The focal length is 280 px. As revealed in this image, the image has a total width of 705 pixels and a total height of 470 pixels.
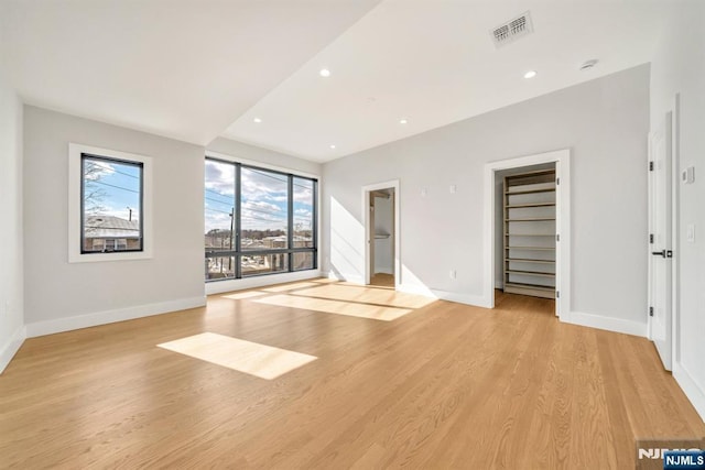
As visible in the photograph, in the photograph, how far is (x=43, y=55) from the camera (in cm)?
219

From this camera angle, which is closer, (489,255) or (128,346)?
(128,346)

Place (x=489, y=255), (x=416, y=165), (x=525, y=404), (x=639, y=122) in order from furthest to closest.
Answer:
(x=416, y=165), (x=489, y=255), (x=639, y=122), (x=525, y=404)

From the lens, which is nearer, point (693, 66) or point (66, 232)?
point (693, 66)

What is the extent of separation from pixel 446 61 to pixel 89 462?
3.93 m

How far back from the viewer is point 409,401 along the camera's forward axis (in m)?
1.81

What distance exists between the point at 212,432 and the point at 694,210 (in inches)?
126

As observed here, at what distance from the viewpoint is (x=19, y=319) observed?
9.25 ft

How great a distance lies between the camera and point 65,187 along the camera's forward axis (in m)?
3.22

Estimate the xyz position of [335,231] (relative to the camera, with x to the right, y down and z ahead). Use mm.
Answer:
(-408, -79, 6680)

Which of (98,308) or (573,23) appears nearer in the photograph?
(573,23)

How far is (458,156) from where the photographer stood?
4449mm

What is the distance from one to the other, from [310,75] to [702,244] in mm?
3460

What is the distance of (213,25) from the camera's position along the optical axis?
1.92m

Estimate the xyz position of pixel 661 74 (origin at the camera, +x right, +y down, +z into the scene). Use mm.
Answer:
(2764, -1439, 2500)

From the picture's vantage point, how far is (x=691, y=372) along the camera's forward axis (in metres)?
1.81

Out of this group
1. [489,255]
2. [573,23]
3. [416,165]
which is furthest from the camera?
[416,165]

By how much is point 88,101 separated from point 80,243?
1623mm

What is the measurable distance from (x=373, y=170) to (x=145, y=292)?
4391 mm

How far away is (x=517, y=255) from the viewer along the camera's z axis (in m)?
5.23

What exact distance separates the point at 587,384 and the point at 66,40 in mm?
4489

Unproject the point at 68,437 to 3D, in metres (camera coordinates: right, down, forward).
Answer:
(-1.53, 1.09, 1.50)

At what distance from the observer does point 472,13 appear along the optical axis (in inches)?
88.7
